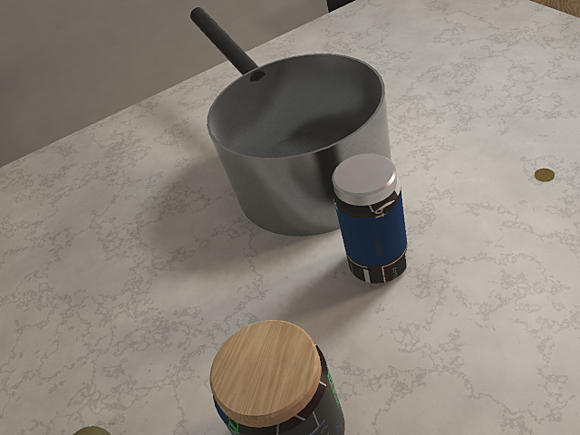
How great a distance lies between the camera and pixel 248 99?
71.4cm

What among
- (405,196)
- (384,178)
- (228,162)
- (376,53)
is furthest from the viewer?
(376,53)

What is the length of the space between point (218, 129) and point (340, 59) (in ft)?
0.55

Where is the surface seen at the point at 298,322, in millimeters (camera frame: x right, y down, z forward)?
(9, 103, 562)

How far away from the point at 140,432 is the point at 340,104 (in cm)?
44.6

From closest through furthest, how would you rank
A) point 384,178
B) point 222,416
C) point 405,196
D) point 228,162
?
point 222,416, point 384,178, point 228,162, point 405,196

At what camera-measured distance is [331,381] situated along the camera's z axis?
429 mm

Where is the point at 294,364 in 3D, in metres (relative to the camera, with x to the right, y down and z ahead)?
(0.004, 0.104, 0.404)

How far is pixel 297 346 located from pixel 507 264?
25.6cm

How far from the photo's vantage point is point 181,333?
23.02 inches

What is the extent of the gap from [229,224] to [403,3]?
0.56m

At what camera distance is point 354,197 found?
491mm

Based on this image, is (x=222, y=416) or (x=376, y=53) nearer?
(x=222, y=416)

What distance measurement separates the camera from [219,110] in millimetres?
676

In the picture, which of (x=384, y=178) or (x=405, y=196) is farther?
(x=405, y=196)

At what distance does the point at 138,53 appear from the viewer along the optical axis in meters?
2.75

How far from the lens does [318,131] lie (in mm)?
771

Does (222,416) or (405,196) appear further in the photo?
(405,196)

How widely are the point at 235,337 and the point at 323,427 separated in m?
0.09

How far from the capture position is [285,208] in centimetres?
61.7

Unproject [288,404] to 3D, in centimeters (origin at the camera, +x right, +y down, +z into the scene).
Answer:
(-0.1, 12.5, 38.3)

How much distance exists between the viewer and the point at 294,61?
2.313ft

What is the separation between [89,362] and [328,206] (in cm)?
29.1
